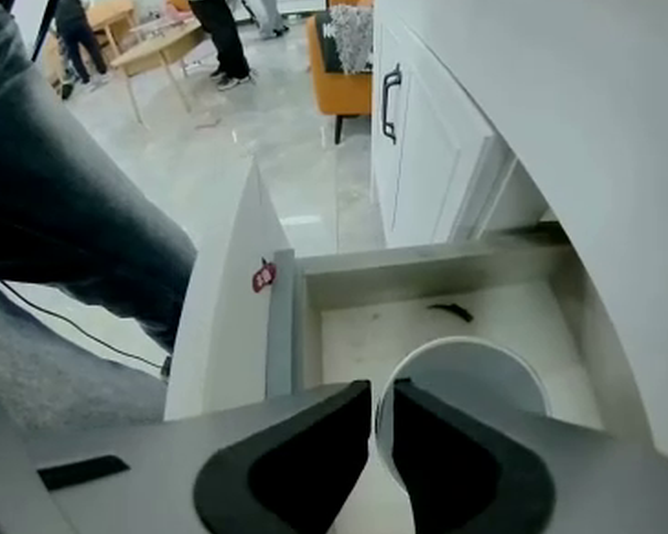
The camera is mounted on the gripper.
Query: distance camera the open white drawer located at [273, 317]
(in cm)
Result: Maybe 15.1 centimetres.
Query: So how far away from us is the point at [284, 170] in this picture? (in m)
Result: The depth is 1.163 metres.
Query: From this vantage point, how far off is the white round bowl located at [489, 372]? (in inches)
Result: About 4.4 inches.
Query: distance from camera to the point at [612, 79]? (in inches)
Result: I'd estimate 1.8 inches.
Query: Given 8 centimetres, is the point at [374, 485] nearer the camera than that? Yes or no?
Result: no
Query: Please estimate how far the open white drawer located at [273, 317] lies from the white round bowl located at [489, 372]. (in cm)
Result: Around 11.4 centimetres.
